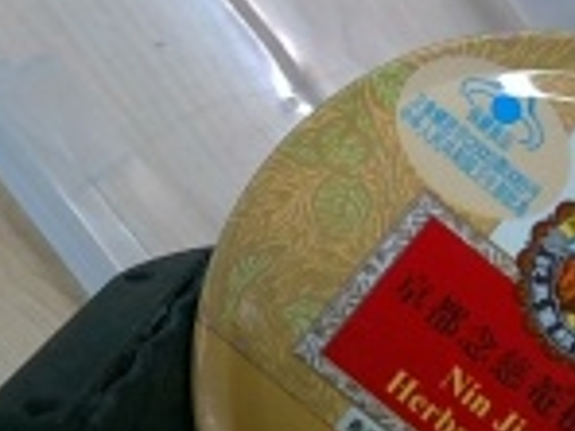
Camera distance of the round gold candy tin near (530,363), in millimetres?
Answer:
75 mm, roughly.
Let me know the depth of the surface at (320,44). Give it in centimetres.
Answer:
It's about 30.3 cm away.
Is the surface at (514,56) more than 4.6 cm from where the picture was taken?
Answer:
Yep.
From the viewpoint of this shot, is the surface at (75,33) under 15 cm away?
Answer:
Nope.
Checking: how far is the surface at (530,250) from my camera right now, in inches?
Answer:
Roughly 3.0 in.
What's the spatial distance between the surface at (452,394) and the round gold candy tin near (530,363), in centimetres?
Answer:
About 0.8 cm apart.
